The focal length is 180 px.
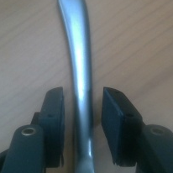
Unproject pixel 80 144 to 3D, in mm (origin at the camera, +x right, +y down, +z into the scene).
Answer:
(-4, 35, 109)

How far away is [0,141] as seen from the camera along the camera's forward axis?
0.331 feet

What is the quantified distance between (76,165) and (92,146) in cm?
1.5

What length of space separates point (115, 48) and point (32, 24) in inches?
2.25

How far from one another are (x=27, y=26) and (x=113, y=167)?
4.12 inches

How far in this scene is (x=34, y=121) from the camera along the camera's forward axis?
0.256 ft

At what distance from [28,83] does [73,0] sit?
62 mm

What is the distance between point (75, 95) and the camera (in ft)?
0.374

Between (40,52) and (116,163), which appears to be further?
(40,52)

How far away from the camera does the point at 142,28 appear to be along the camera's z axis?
0.437 feet

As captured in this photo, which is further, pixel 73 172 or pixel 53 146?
pixel 73 172

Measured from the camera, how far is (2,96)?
105 mm

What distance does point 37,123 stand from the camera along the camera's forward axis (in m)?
0.075

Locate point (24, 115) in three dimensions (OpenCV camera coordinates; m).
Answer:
(-0.037, 0.018, 0.106)

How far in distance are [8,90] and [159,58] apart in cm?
10.3

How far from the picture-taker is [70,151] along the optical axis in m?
0.109

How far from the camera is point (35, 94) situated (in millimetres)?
110

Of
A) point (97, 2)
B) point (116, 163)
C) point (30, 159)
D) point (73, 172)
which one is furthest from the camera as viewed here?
point (97, 2)

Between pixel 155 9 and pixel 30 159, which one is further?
pixel 155 9

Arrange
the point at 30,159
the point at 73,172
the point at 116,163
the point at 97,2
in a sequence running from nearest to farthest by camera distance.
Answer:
the point at 30,159 < the point at 116,163 < the point at 73,172 < the point at 97,2

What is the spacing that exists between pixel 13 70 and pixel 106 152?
0.078 metres

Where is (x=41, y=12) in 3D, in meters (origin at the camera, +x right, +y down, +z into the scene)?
(-0.030, -0.049, 0.119)

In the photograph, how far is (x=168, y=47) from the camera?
0.443 feet
